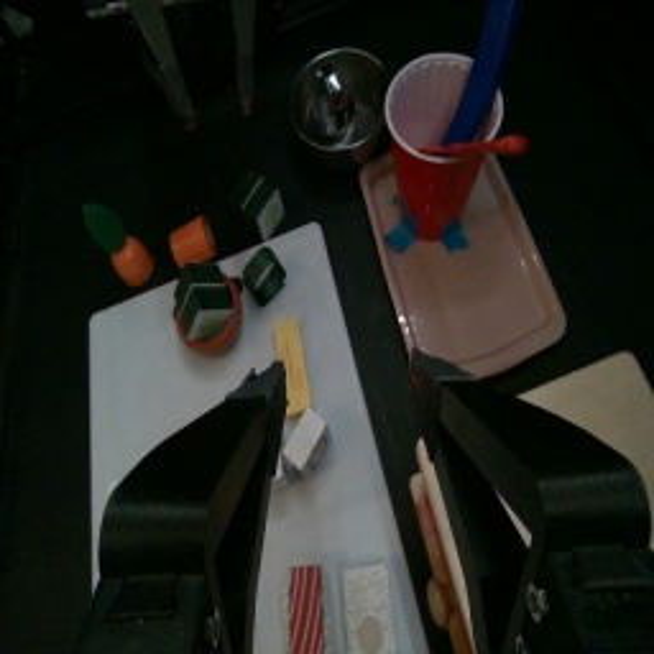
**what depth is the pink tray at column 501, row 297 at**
Maybe 39.2 cm.

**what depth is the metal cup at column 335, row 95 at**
Maybe 44.0 cm.

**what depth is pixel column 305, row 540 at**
Maybe 34.4 cm.

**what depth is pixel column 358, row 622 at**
Maybe 30.2 cm.

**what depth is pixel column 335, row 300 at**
Maybe 40.8 cm.

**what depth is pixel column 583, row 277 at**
Maybe 39.1 cm.

